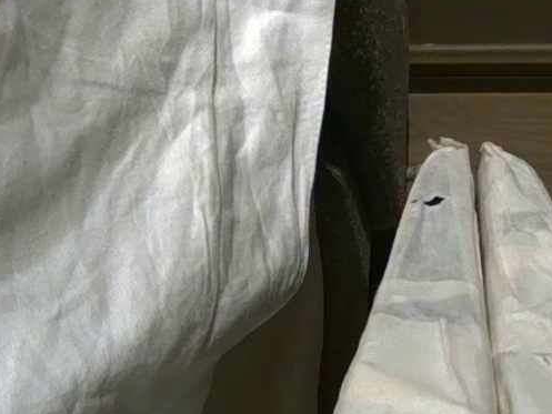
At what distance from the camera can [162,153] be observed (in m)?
0.206

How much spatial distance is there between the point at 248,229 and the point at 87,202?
5.0cm

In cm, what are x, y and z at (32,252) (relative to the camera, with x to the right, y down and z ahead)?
(-5.3, 1.0, 17.4)

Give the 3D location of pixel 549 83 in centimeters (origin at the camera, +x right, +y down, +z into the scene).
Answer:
(32.3, -14.6, 81.8)

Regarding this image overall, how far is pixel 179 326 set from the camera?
0.625ft

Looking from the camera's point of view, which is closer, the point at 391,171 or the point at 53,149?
the point at 53,149

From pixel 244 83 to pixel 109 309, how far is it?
0.283ft

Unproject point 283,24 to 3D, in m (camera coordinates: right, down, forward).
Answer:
(0.004, -0.059, 0.237)

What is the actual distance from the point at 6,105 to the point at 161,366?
71 mm

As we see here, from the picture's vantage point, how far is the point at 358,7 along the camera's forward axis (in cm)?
41.8

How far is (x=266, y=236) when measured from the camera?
22.6 cm

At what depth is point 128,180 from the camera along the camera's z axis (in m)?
0.197

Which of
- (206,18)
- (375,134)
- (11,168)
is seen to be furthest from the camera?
(375,134)

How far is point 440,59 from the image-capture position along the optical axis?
2.772ft

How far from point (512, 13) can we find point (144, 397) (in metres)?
0.707

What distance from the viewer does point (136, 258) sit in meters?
0.190

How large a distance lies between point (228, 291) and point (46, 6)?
0.086 metres

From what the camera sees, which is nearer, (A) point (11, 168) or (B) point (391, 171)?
(A) point (11, 168)

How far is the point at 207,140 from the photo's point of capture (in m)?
0.216

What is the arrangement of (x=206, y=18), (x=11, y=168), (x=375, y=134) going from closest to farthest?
1. (x=11, y=168)
2. (x=206, y=18)
3. (x=375, y=134)

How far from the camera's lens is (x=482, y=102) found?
0.836 m

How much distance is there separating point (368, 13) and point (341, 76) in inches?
1.68
